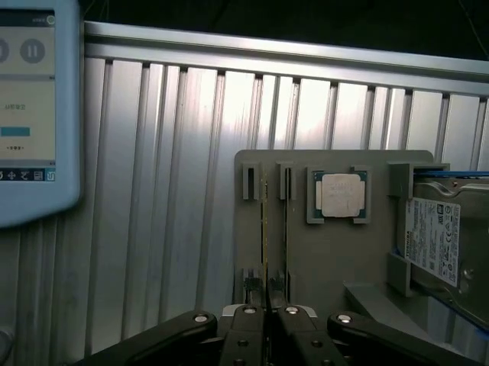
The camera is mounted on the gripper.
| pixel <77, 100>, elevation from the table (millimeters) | 29 |
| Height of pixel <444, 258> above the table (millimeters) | 86 |
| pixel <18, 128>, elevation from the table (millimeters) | 31 |
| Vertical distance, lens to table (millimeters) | 321 |
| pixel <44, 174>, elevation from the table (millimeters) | 33 |
